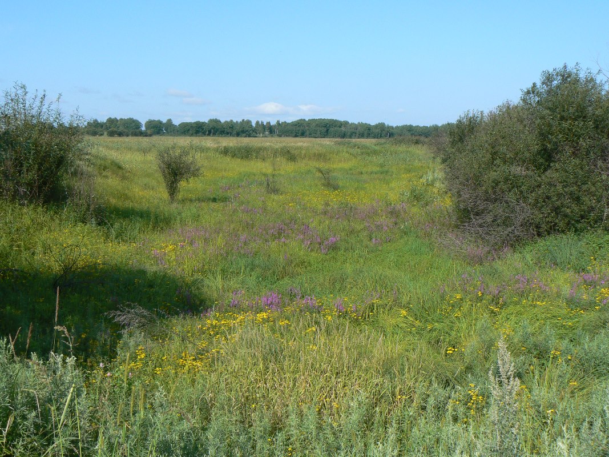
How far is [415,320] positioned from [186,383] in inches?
126

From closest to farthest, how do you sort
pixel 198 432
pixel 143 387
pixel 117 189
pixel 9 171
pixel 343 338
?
pixel 198 432 → pixel 143 387 → pixel 343 338 → pixel 9 171 → pixel 117 189

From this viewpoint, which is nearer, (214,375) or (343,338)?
(214,375)

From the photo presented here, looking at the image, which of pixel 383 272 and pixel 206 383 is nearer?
pixel 206 383

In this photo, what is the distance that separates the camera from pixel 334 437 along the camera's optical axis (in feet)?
10.3

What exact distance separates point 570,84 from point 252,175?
15.8 metres

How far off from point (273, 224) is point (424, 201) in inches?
238

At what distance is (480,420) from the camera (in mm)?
3389

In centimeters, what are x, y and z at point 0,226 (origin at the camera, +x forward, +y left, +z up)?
(864, 579, 4)

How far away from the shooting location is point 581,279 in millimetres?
6539

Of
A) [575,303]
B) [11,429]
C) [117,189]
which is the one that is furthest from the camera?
[117,189]

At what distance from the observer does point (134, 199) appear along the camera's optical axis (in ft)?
48.5

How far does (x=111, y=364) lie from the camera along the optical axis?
14.0 feet

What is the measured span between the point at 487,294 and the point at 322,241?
4432 millimetres

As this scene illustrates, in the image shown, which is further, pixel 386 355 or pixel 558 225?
pixel 558 225

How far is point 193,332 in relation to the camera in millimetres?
5312

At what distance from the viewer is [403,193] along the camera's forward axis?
1698 centimetres

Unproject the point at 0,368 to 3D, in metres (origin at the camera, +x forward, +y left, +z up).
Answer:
(2.89, 1.93, -0.89)

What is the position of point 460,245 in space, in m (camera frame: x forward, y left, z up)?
(9.25, -3.19, -0.34)

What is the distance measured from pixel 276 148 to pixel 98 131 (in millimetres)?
23334

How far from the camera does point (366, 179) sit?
22734 millimetres

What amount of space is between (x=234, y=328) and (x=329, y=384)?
6.11 feet

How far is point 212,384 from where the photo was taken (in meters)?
3.84
